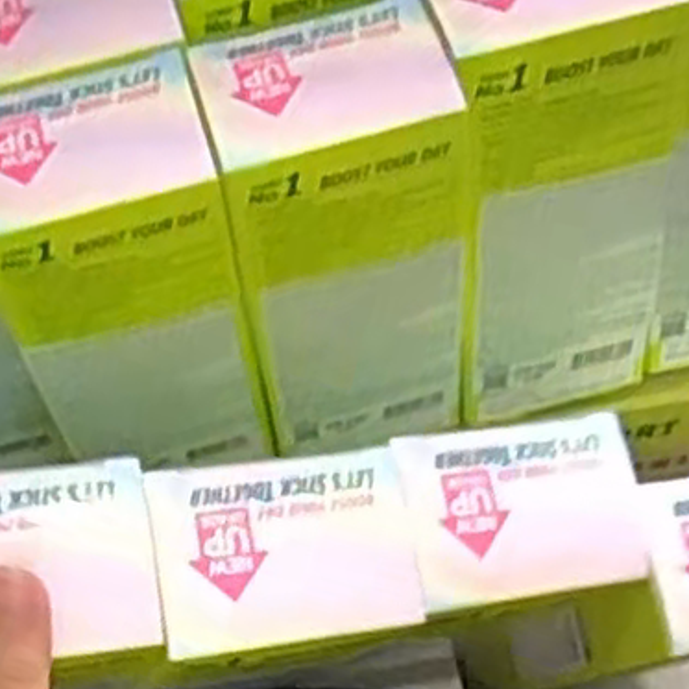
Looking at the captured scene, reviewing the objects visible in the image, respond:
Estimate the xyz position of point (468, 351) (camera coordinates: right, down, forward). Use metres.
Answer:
(0.044, 0.003, 0.461)

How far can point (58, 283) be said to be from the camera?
0.369 meters

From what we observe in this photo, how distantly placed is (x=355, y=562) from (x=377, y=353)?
12.3 cm

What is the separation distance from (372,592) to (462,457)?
0.048 meters

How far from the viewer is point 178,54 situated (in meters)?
0.379

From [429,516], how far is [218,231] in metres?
0.102

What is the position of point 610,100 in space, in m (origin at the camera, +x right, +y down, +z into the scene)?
(0.079, -0.072, 0.389)

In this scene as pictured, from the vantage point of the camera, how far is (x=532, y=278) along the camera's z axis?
0.436 m

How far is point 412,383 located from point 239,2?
14.8cm

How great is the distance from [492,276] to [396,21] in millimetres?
93

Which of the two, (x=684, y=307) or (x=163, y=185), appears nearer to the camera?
(x=163, y=185)

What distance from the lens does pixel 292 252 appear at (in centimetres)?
38.8

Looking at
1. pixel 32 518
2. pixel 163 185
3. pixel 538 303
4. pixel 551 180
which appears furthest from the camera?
pixel 538 303

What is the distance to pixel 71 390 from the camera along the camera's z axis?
1.365 ft

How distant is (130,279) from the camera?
0.376 meters

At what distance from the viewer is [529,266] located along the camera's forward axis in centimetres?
43.2

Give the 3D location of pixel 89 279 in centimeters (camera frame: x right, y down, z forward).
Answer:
(-7.4, -1.8, 37.1)

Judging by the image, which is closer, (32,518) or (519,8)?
(32,518)

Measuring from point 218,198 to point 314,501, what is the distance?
0.292 ft

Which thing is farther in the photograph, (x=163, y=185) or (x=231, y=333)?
(x=231, y=333)

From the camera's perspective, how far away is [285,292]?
0.404 meters

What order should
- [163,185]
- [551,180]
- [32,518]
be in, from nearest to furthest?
[32,518] → [163,185] → [551,180]

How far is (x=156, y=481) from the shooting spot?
331 millimetres
